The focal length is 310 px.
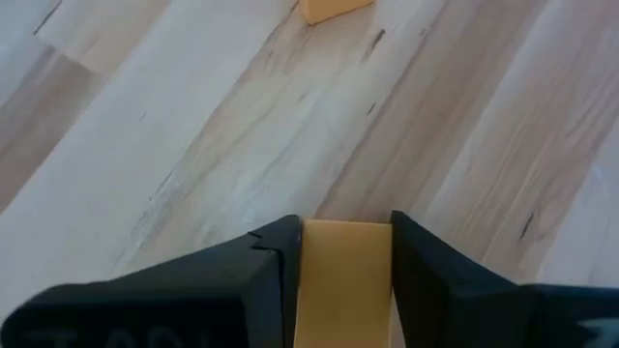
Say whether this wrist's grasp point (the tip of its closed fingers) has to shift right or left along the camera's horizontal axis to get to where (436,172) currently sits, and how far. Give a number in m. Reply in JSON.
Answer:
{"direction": "right", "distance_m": 0.034}

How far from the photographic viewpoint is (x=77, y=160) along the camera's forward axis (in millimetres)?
117

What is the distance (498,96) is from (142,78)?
13.5 centimetres

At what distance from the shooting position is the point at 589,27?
0.385 ft

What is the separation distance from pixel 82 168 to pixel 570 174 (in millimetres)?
178

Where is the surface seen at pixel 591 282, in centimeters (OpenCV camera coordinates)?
(9.5, 3.6, 10.6)

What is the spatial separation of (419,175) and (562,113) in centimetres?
5.8

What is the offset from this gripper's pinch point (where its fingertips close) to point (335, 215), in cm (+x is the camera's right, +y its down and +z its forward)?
(-0.2, -0.6, 0.2)

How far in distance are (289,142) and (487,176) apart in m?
0.072

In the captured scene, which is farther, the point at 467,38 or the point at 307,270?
the point at 467,38

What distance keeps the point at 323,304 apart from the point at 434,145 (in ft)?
0.221

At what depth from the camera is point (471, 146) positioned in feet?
0.370

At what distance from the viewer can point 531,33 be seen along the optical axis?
118 millimetres

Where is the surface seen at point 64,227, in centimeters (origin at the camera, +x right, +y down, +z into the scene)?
(-9.1, 1.8, 11.3)

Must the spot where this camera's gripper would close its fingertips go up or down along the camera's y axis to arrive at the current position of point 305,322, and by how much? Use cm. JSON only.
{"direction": "down", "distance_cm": 2.5}

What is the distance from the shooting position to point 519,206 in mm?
110

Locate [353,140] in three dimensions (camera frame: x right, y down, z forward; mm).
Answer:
(15, -13, 114)

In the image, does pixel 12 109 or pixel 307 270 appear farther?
pixel 12 109

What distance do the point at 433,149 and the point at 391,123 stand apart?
0.018 metres

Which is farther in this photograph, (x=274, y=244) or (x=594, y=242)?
(x=594, y=242)

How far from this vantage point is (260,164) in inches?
4.50

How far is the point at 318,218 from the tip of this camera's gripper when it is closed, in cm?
0.9

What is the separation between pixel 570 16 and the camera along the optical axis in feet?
0.388

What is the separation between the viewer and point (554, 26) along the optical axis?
0.386ft

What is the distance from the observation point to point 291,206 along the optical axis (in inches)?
4.41
